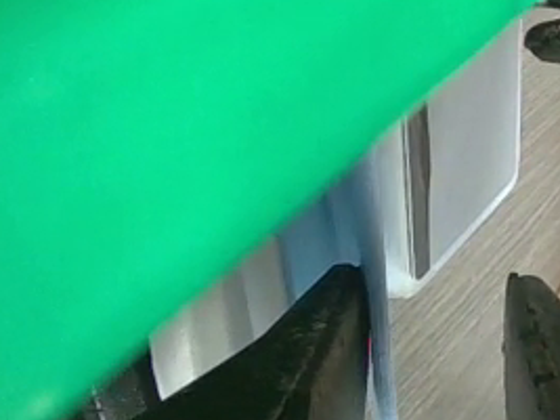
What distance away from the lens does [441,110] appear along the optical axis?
0.19 meters

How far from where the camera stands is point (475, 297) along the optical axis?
29.0 centimetres

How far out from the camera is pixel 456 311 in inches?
11.05

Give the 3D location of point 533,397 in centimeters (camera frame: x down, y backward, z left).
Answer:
(1.9, -9.0, -2.6)

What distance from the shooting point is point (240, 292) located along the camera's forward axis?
16.6cm

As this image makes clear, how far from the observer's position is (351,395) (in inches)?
4.80

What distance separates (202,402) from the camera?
0.302 feet

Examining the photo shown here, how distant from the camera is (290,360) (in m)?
0.10

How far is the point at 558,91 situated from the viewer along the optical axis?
12.50 inches

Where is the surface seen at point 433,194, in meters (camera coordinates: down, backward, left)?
(-0.004, -0.202, -0.035)

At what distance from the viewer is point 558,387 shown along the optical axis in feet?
0.29
